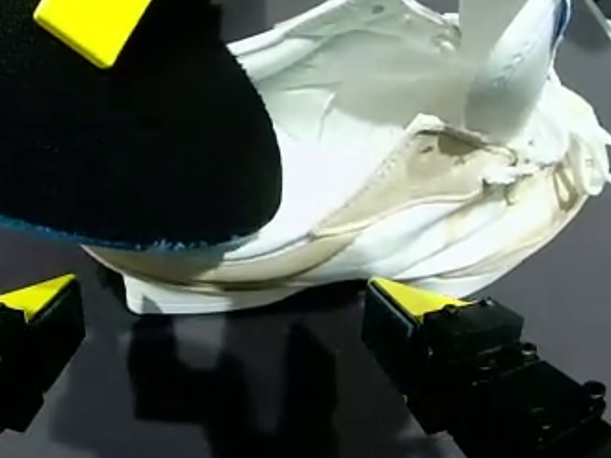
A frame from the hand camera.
From the lens, the spot at (65, 13) is about 5.8 centimeters away.
The image puts the spot at (195, 349) at a depth of 18.2 centimeters.
Looking through the camera, the spot at (186, 353) is about 18.1 centimeters away.
